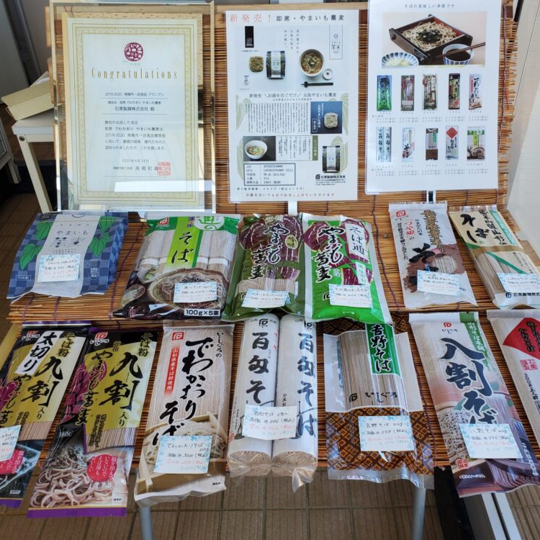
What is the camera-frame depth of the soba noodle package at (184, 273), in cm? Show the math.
Opposite edges: (113, 314), (240, 217)
True span parallel to the image plane: about 22.6 cm
Span in the image = sqrt((240 - 113)^2 + (314 - 217)^2) = 160 px
Focal length: about 540 px
Distance = focal length * true span / span in the image = 540 * 22.6 / 160 = 76.3 cm
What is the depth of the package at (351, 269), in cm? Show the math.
Opposite edges: (342, 215), (342, 318)
True span parallel to the image plane: about 14.6 cm
Span in the image = 318 - 215 = 103 px
Distance = focal length * true span / span in the image = 540 * 14.6 / 103 = 76.5 cm
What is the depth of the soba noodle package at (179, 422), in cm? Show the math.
Opposite edges: (187, 326), (179, 500)
True span parallel to the image plane: about 20.0 cm
Span in the image = sqrt((187 - 179)^2 + (500 - 326)^2) = 174 px
Distance = focal length * true span / span in the image = 540 * 20.0 / 174 = 62.1 cm
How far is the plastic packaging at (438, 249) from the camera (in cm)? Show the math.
Opposite edges: (423, 203), (441, 306)
True span parallel to the image plane: about 15.4 cm
Span in the image = sqrt((441 - 423)^2 + (306 - 203)^2) = 105 px
Distance = focal length * true span / span in the image = 540 * 15.4 / 105 = 79.2 cm
